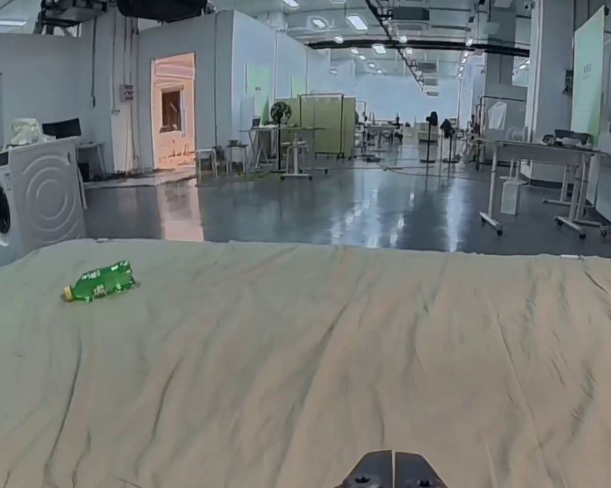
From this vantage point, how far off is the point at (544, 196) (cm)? 432.7 cm
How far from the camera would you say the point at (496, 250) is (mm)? 2462 mm
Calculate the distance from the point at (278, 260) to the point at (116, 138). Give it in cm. 728.7 cm
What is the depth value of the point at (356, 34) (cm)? 704.6 cm
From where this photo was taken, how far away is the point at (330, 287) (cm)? 76.5 cm
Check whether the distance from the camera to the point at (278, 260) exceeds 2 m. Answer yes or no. no
